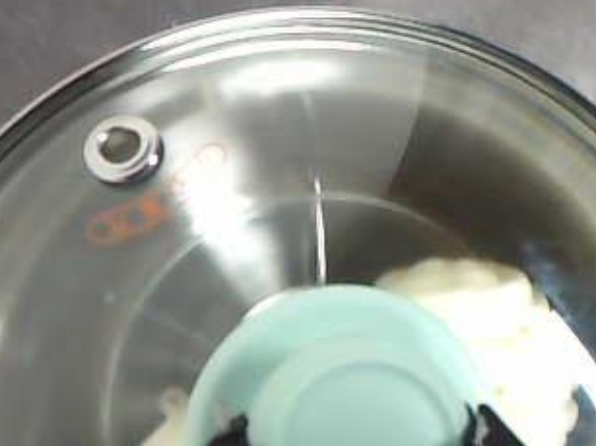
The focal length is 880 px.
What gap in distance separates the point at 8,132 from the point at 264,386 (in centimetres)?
7.2

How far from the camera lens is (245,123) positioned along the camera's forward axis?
0.552 feet

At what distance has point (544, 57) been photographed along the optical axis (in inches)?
13.03

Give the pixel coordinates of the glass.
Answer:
[501,326]

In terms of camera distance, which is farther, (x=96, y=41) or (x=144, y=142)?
(x=96, y=41)

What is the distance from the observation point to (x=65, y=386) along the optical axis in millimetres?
169

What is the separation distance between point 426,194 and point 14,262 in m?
0.078

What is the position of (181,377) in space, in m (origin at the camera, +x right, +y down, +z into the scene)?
(-0.023, 0.031, 0.181)

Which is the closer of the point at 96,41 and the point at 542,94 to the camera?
the point at 542,94

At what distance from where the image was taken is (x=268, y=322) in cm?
12.2

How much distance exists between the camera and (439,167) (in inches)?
6.82

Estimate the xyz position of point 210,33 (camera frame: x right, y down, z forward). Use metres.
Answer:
(-0.016, -0.035, 0.163)

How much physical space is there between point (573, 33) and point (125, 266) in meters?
0.229

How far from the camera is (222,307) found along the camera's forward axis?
0.581ft

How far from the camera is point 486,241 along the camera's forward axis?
0.573 ft

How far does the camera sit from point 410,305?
0.398ft

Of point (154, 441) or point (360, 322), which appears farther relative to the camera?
point (154, 441)

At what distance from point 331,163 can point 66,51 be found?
17.7 centimetres
